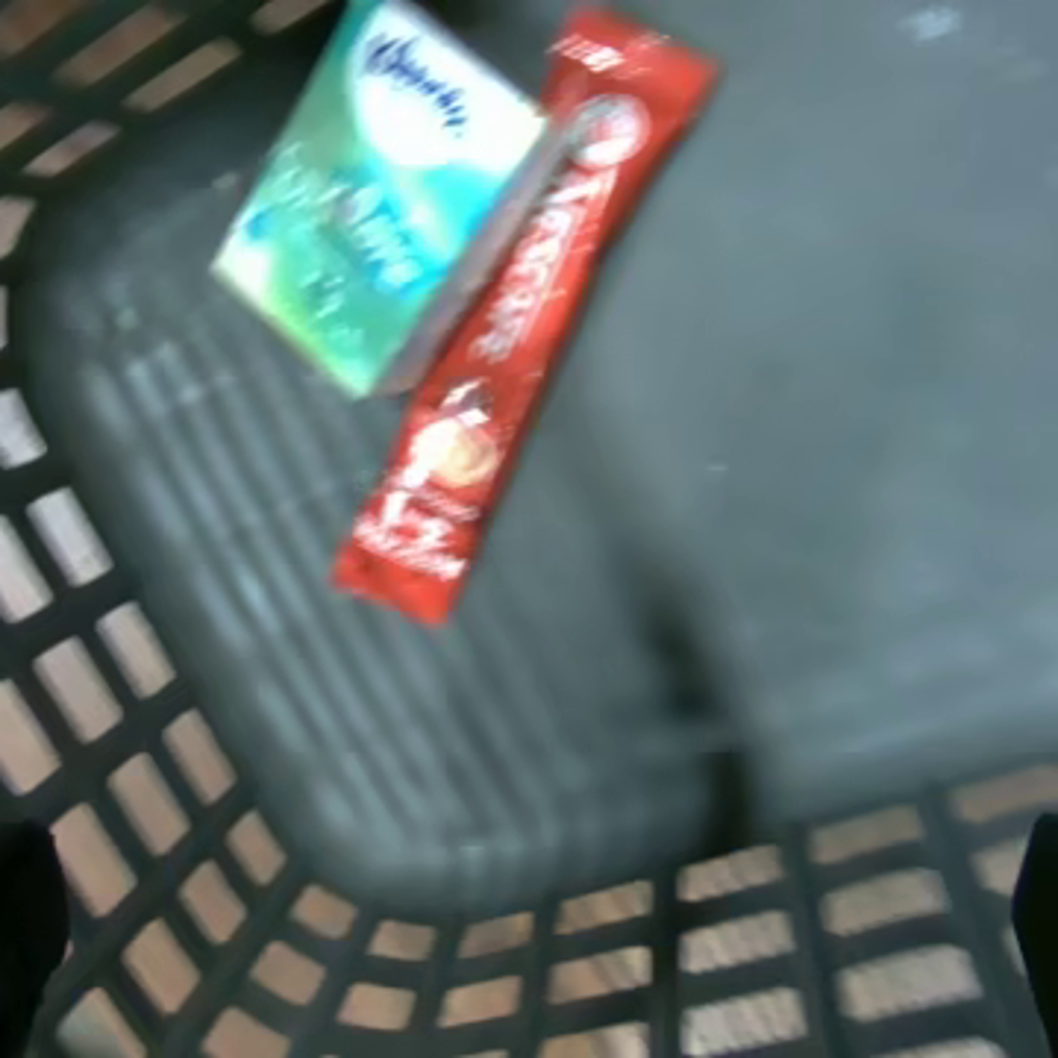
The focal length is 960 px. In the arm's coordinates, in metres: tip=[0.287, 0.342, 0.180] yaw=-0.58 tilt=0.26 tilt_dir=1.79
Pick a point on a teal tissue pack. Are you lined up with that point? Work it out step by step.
Teal tissue pack: pixel (395, 192)
Spot straight below the gripper: (655, 494)
Offset right in the image ~ -0.056 m
Offset up in the image ~ 0.072 m
Image right, in the arm's axes = (cos(yaw), sin(yaw)) = (cos(-0.58), sin(-0.58)) = (0.836, -0.548)
Image up, in the arm's axes = (-sin(yaw), cos(yaw)) = (0.548, 0.836)
Move = offset right * image right + offset up * image up = -0.056 * (0.836, -0.548) + 0.072 * (0.548, 0.836) = (-0.007, 0.091) m
Goal = tip + move = (0.287, 0.342) + (-0.007, 0.091) = (0.280, 0.433) m
Distance to move = sqrt((-0.007)**2 + 0.091**2) = 0.091 m
Lined up (within 0.02 m)? 0.091 >= 0.02, so no
